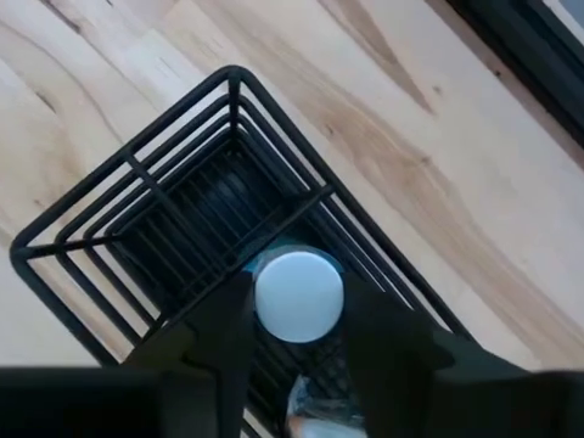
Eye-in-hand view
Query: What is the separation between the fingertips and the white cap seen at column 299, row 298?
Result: 13 mm.
